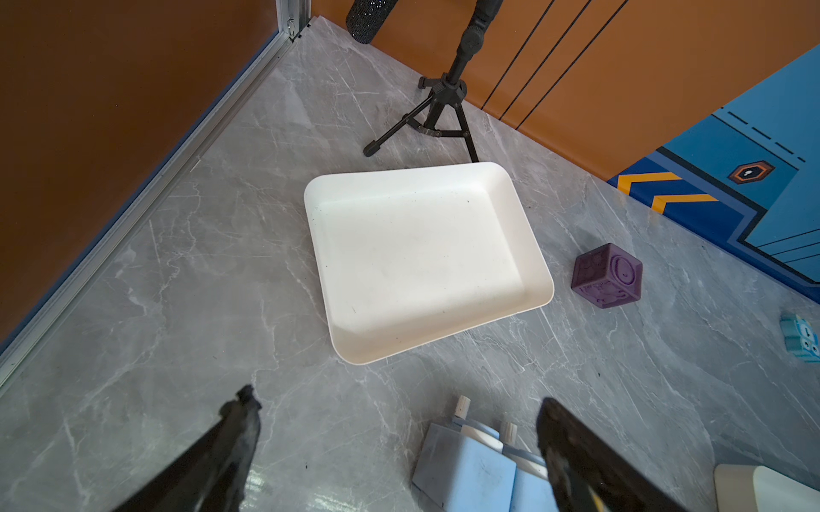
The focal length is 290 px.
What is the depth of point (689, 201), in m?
0.528
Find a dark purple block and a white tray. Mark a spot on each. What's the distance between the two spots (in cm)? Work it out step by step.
Dark purple block: pixel (607, 272), depth ≈ 36.9 cm
White tray: pixel (431, 263), depth ≈ 35.7 cm
Gap across the image ≈ 23.0 cm
Depth gap = 36.9 - 35.7 = 1.2 cm
Distance = sqrt(gap across the image^2 + depth gap^2) = sqrt(23.0^2 + 1.2^2) = 23.0 cm
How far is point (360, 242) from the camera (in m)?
0.340
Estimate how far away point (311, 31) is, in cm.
43.6
